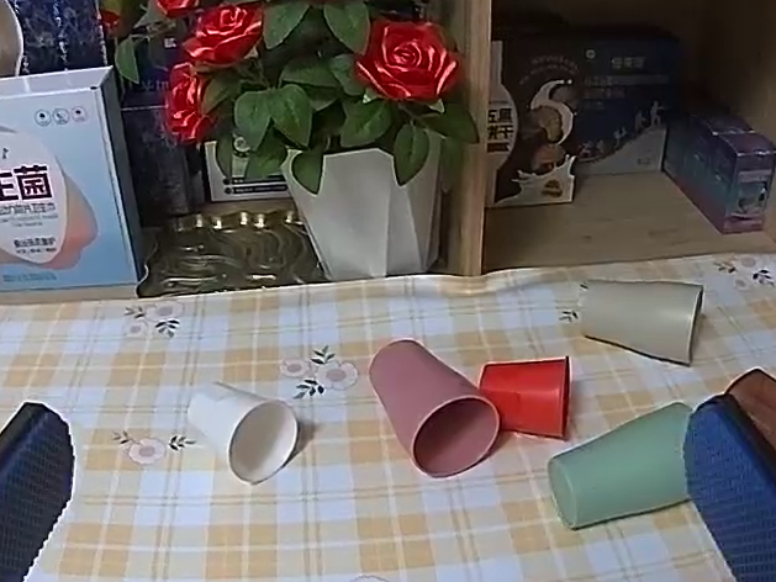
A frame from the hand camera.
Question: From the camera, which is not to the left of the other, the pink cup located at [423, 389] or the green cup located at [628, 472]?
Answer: the green cup

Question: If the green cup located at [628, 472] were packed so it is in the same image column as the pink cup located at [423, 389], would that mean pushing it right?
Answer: no

